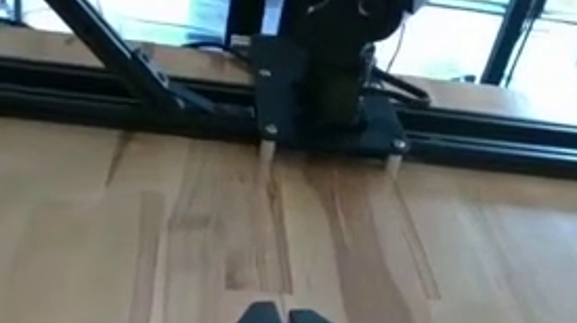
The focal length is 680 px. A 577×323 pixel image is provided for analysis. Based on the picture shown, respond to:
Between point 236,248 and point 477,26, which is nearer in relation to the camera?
point 236,248

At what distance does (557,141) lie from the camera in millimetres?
665

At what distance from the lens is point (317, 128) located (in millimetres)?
573

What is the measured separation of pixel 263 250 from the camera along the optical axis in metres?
0.463

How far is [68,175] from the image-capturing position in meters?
0.496

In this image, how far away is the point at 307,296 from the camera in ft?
1.413

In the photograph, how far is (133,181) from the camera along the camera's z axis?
0.506 meters

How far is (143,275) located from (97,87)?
23.6 centimetres

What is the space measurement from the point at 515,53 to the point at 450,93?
2.191m

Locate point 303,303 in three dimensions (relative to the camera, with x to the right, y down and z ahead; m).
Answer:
(0.009, 0.090, 0.426)

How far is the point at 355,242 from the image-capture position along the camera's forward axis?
49.1cm

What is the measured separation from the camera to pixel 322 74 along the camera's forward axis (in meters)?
0.564

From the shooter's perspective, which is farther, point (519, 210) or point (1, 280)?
point (519, 210)

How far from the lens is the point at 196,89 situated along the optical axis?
2.005 feet

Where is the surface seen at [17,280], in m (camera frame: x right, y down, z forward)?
(-0.163, 0.071, 0.394)

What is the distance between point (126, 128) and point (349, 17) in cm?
20.2

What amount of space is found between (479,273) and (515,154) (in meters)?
0.167

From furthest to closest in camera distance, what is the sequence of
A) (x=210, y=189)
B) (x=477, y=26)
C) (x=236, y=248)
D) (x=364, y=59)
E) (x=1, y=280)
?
(x=477, y=26)
(x=364, y=59)
(x=210, y=189)
(x=236, y=248)
(x=1, y=280)

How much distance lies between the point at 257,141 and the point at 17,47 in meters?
0.262

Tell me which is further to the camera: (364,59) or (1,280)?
(364,59)

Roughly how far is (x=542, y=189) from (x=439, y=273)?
0.177m

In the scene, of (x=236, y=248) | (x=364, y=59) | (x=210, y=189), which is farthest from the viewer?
(x=364, y=59)

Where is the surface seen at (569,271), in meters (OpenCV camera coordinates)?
(0.204, 0.081, 0.506)
